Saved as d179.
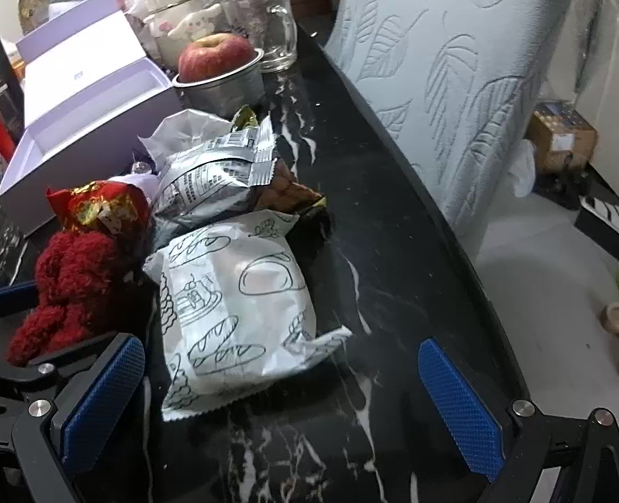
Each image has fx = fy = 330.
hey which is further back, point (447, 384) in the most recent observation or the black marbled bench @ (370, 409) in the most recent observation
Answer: The black marbled bench @ (370, 409) in the most recent observation, by depth.
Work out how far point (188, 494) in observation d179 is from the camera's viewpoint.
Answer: Approximately 11.8 cm.
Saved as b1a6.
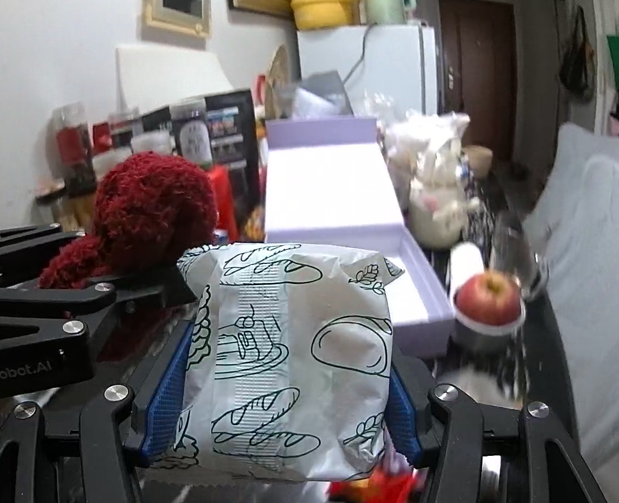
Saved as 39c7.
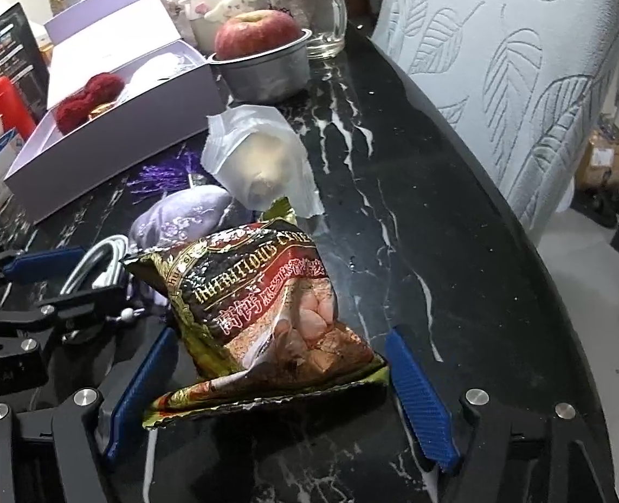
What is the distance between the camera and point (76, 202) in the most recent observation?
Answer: About 24.9 cm from the camera.
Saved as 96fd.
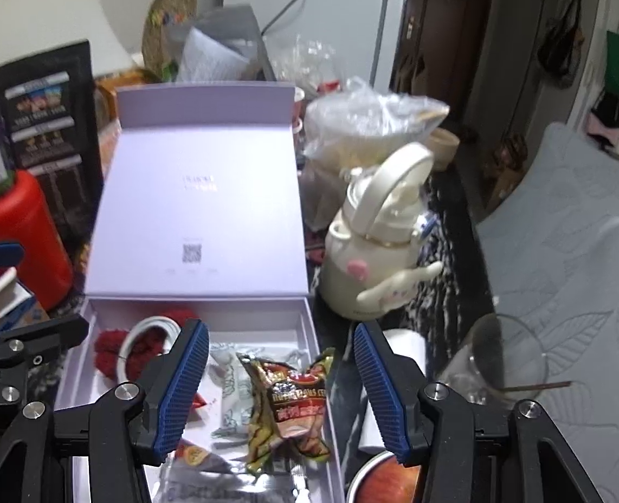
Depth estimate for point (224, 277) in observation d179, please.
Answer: I'd say 13.5 cm.
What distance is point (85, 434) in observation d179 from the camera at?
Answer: Its depth is about 6.2 cm.
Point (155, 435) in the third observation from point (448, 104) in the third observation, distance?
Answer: Roughly 43.0 cm.
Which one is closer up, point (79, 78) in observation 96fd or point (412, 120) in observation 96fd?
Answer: Looks like point (79, 78) in observation 96fd.
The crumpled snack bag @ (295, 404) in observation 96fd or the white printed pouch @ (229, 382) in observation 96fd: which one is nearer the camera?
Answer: The crumpled snack bag is nearer the lens.
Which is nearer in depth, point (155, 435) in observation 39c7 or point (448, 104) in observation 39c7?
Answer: It's point (155, 435) in observation 39c7.
